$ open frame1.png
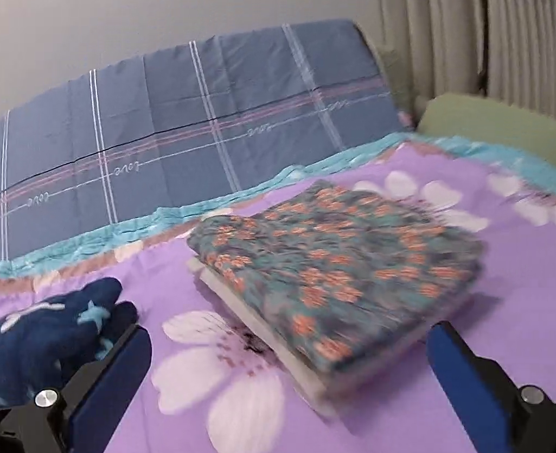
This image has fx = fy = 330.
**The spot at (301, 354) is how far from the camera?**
242 mm.

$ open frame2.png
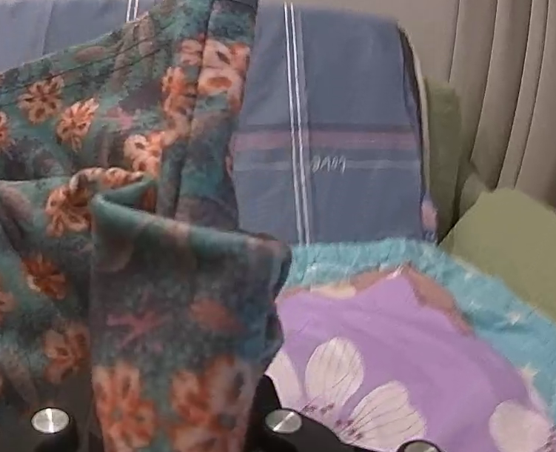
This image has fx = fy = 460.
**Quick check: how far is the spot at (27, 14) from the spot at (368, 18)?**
674 mm.

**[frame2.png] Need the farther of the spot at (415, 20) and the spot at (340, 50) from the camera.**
The spot at (415, 20).

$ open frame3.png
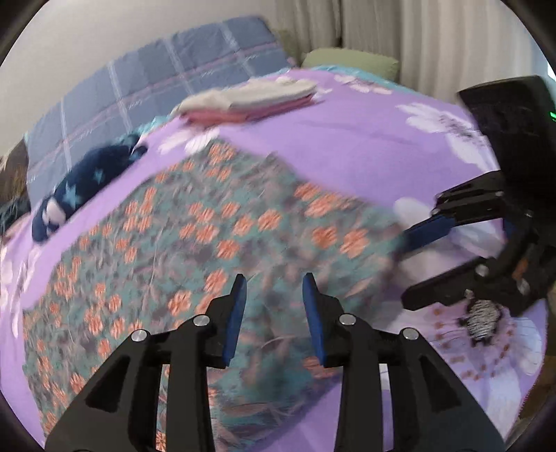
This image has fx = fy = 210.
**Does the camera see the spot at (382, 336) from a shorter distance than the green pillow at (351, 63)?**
Yes.

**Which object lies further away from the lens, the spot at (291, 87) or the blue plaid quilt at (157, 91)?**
The blue plaid quilt at (157, 91).

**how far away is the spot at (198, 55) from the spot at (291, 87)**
758 mm.

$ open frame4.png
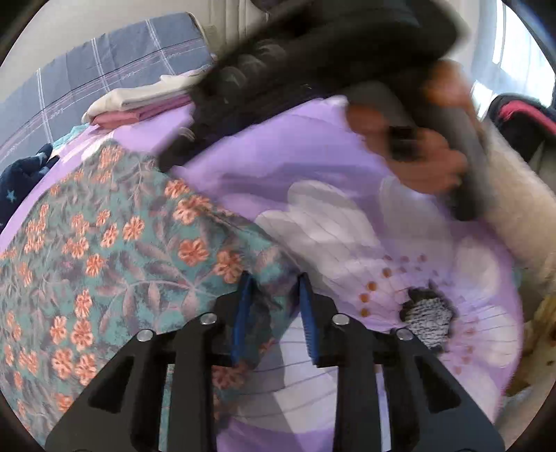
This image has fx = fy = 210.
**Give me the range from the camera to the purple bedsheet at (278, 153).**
182 mm.

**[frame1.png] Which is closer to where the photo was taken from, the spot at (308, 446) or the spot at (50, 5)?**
The spot at (308, 446).

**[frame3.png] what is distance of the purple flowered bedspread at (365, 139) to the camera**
242 mm.

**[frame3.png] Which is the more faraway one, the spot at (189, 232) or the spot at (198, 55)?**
The spot at (198, 55).

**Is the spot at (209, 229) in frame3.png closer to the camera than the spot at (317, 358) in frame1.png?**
Yes.

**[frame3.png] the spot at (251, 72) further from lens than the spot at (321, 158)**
Yes.

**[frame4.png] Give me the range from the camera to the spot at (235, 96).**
76 mm.

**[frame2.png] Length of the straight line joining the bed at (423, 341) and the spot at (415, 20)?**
869 mm.

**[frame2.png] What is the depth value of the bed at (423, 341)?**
490 mm.

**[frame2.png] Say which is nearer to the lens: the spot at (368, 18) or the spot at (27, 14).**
The spot at (27, 14).

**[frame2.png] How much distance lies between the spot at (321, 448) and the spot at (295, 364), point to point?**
368 mm.

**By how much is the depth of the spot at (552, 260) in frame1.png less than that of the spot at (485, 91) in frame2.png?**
676 mm.

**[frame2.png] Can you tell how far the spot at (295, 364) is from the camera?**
431 mm.

